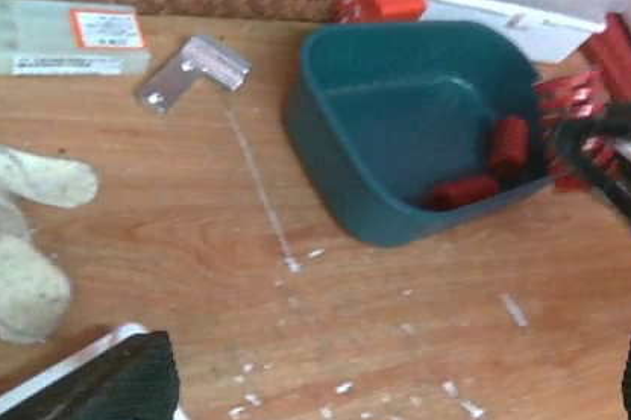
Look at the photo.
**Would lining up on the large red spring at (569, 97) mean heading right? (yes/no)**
Yes.

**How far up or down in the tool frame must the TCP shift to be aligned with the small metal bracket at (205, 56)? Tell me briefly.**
You'd move 0.048 m down.

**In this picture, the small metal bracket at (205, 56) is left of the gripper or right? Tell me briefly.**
left

